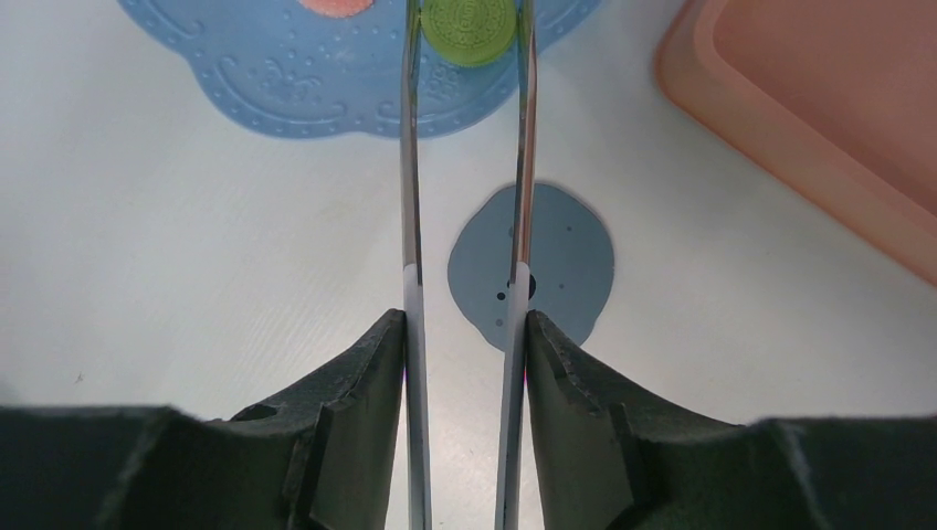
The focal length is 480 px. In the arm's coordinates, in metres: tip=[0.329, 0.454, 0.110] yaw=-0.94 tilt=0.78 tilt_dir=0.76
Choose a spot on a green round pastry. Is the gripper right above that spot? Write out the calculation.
Green round pastry: pixel (466, 24)
Where the gripper would land: (492, 275)
Gap right in the image ≈ -0.008 m
Gap up in the image ≈ 0.108 m
Image right, in the arm's axes = (cos(yaw), sin(yaw)) = (cos(-0.94), sin(-0.94)) = (0.590, -0.808)
Image up, in the arm's axes = (-sin(yaw), cos(yaw)) = (0.808, 0.590)
Move = gap right × image right + gap up × image up = -0.008 × (0.590, -0.808) + 0.108 × (0.808, 0.590) = (0.083, 0.070) m
Goal = tip + move = (0.329, 0.454) + (0.083, 0.070) = (0.412, 0.524) m
Length of the move = √(0.083² + 0.070²) = 0.109 m
Lined up (within 0.02 m)? 0.109 ≥ 0.02, so no
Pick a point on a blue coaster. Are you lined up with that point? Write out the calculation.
Blue coaster: pixel (297, 71)
Where the gripper would land: (492, 275)
Gap right in the image ≈ -0.099 m
Gap up in the image ≈ 0.103 m
Image right, in the arm's axes = (cos(yaw), sin(yaw)) = (cos(-0.94), sin(-0.94)) = (0.590, -0.808)
Image up, in the arm's axes = (-sin(yaw), cos(yaw)) = (0.808, 0.590)
Move = gap right × image right + gap up × image up = -0.099 × (0.590, -0.808) + 0.103 × (0.808, 0.590) = (0.025, 0.141) m
Goal = tip + move = (0.329, 0.454) + (0.025, 0.141) = (0.354, 0.595) m
Length of the move = √(0.025² + 0.141²) = 0.143 m
Lined up (within 0.02 m)? 0.143 ≥ 0.02, so no
